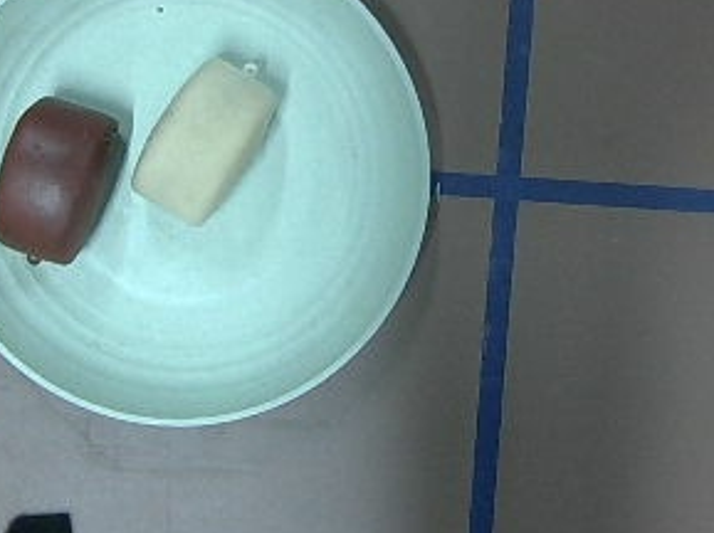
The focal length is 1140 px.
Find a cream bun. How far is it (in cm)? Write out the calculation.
Pixel: (206, 139)
Opposite edges: (160, 209), (256, 65)
Apparent size = √((256 - 160)² + (209 - 65)²) = 173 px
Real size ≈ 7.1 cm
Depth = focal length · real size / apparent size = 1140 · 7.1 / 173 = 46.8 cm
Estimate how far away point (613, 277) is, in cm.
48.0
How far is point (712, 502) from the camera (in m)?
0.483
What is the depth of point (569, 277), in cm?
48.0
